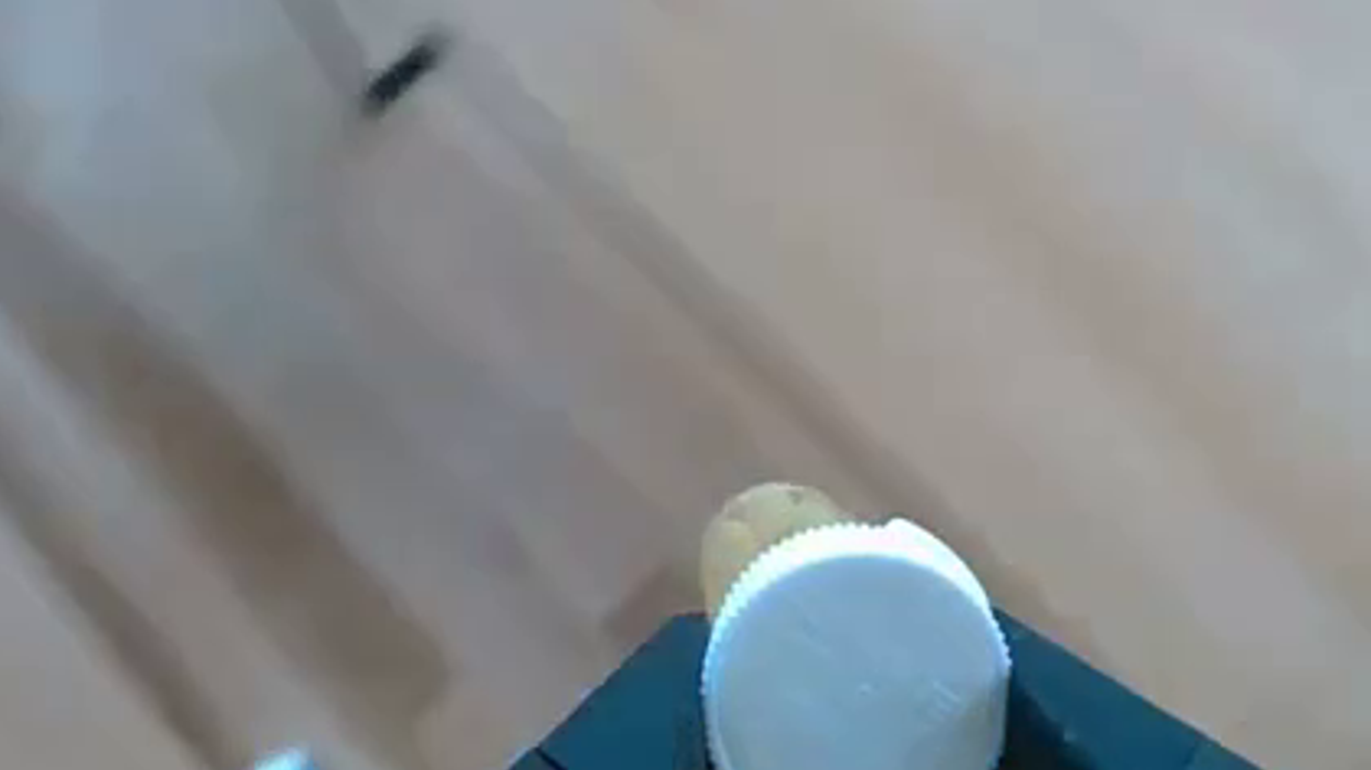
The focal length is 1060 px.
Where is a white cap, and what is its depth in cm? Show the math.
Position in the image: (847, 680)
Opposite edges: (703, 668), (1010, 668)
Size in the image = 1010 - 703 = 307 px
True size: about 2.5 cm
Depth = focal length * true size / size in the image = 1060 * 2.5 / 307 = 8.6 cm
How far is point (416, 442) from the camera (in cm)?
39.2
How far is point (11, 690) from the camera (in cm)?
36.6
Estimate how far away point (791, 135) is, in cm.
42.6
